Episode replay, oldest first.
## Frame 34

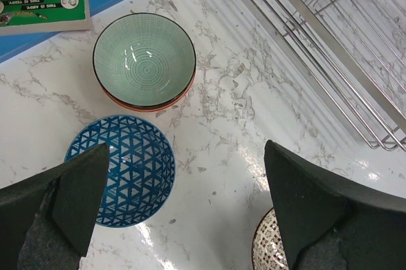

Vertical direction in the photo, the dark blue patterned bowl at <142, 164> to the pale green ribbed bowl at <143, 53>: up.
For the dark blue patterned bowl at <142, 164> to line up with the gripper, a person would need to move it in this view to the right.
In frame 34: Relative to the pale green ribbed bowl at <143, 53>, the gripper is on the right.
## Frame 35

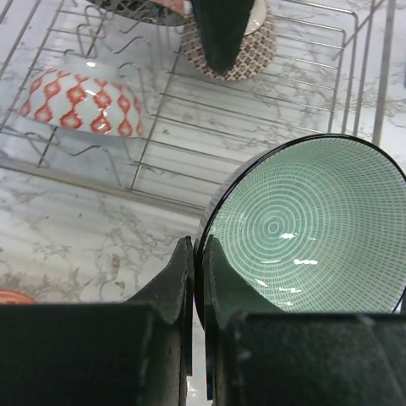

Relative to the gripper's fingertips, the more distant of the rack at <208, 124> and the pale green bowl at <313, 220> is the rack.
